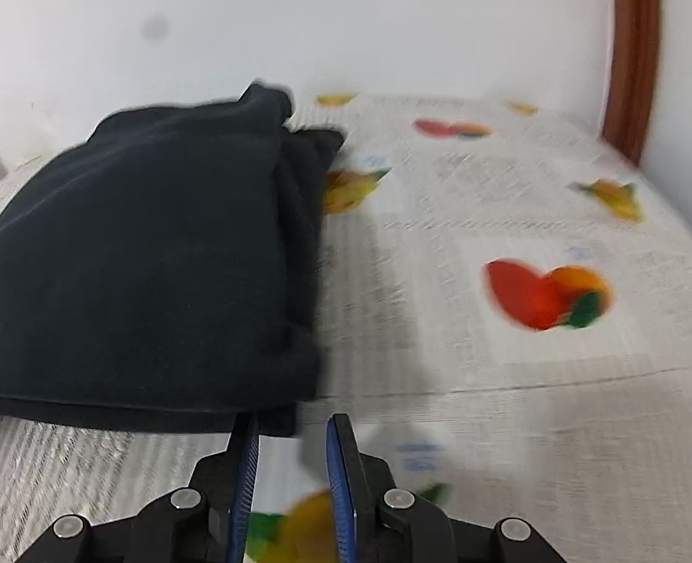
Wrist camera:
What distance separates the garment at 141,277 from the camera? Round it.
13 cm.
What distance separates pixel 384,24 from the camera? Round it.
40 cm.
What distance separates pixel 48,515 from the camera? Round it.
10 cm.
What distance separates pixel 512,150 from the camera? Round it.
34 cm.
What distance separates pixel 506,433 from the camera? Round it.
14 cm.
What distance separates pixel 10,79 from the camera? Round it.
35 cm.
